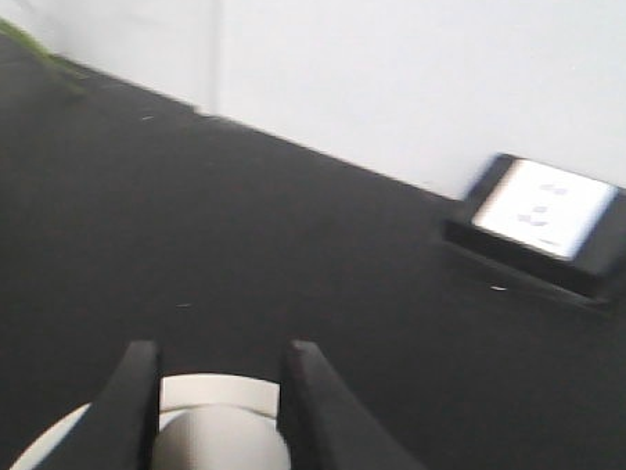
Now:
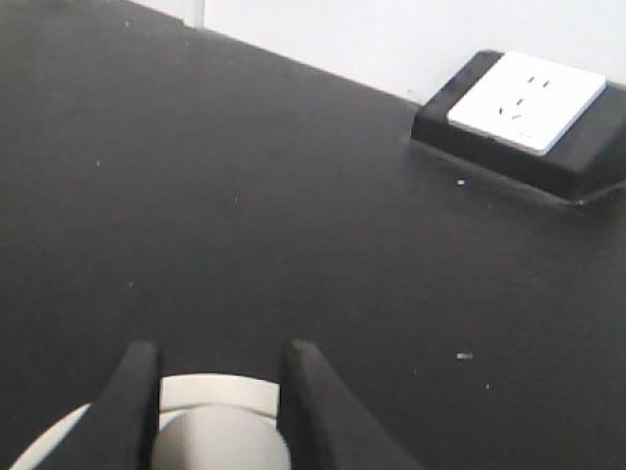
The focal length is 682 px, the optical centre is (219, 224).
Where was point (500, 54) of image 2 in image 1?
[516, 158]
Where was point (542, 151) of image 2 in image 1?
[565, 257]
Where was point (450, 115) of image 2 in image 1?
[478, 222]
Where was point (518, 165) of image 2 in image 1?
[543, 267]
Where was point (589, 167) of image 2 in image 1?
[606, 269]
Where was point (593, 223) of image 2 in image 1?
[617, 324]
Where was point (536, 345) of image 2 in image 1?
[601, 466]
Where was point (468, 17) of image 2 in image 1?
[482, 121]
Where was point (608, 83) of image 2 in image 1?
[619, 192]
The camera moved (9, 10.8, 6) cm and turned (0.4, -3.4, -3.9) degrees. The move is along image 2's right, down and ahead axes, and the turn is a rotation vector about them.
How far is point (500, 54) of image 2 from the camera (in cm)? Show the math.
Match in image 1: (516, 158)
Lens distortion: small
Corrected for the turn = (516, 158) rotated by (-0.4, 3.4, 3.9) degrees = (569, 183)
Parallax in y = 183 − 54 = 129 px
Pixels from centre = 183 − 224 = -41 px
Depth = (focal length × move down − pixels from centre × move ahead) / parallax = (682 × 10.8 − (-41) × 6) / 129 = (7365.6 − (-246)) / 129 = 7611.6 / 129 = 59.0 cm
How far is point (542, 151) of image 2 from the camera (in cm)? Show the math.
Match in image 1: (565, 257)
Lens distortion: small
Corrected for the turn = (565, 257) rotated by (-0.4, 3.4, 3.9) degrees = (614, 289)
Parallax in y = 289 − 151 = 138 px
Pixels from centre = 289 − 224 = 65 px
Depth = (focal length × move down − pixels from centre × move ahead) / parallax = (682 × 10.8 − 65 × 6) / 138 = (7365.6 − 390) / 138 = 6975.6 / 138 = 50.5 cm
